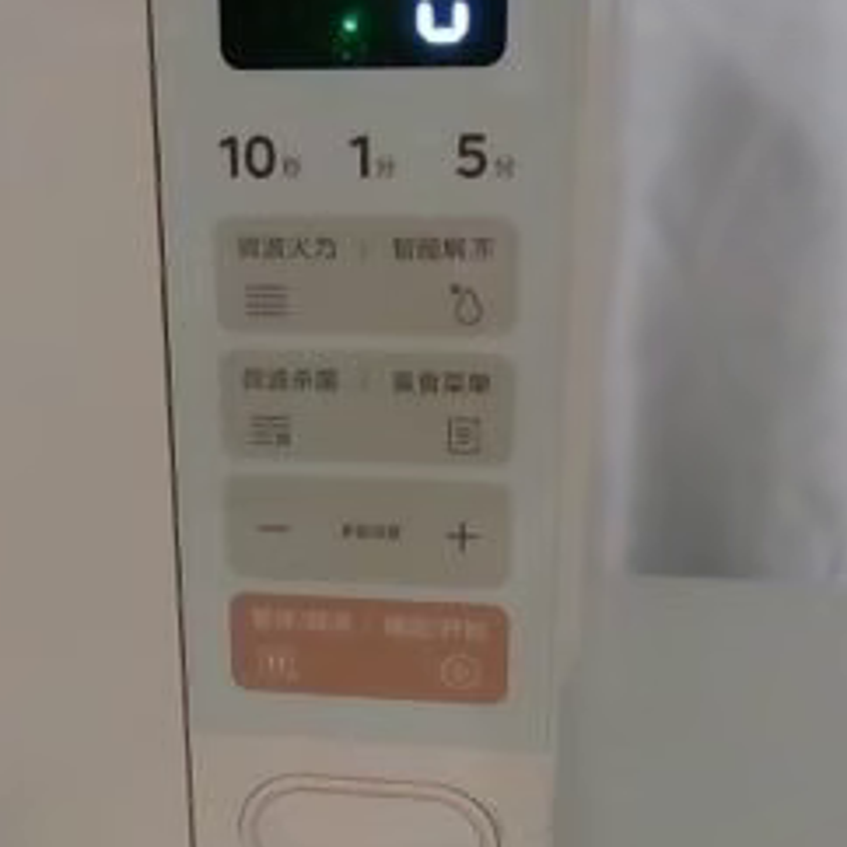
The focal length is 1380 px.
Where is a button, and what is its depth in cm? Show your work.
Position in the image: (327, 831)
Edges: (242, 827), (500, 845)
Size in pixels = √((500 - 242)² + (845 - 827)²) = 259 px
Real size ≈ 5.8 cm
Distance from the camera = focal length × real size / size in pixels = 1380 × 5.8 / 259 = 30.9 cm
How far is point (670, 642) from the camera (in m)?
0.48
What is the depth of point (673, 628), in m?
0.49
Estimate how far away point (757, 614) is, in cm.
50.1
